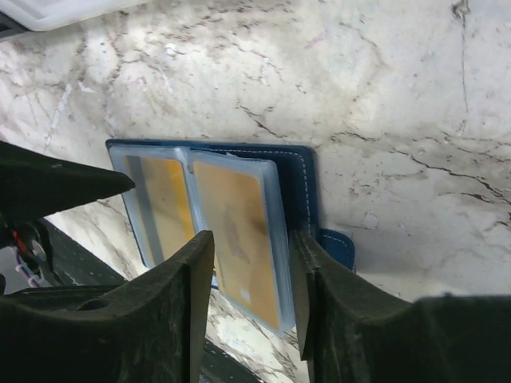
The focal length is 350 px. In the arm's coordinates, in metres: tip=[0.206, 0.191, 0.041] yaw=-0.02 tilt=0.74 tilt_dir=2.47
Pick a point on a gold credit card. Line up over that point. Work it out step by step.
Gold credit card: at (229, 189)
Spot straight below the gripper: (270, 223)
Offset right in the picture: about -0.025 m
Offset up in the picture: about 0.009 m
Picture right, in the arm's axes = (cos(yaw), sin(yaw)) = (cos(-0.02), sin(-0.02)) = (1.000, -0.020)
Picture up, in the arm's axes = (-sin(yaw), cos(yaw)) = (0.020, 1.000)
Move = offset right * picture right + offset up * picture up = -0.025 * (1.000, -0.020) + 0.009 * (0.020, 1.000) = (-0.025, 0.009) m
New position = tip + move = (0.206, 0.191) + (-0.025, 0.009) = (0.181, 0.200) m
Length of the move = sqrt((-0.025)^2 + 0.009^2) = 0.027 m
Already lined up (within 0.02 m)? 0.027 >= 0.02, so no
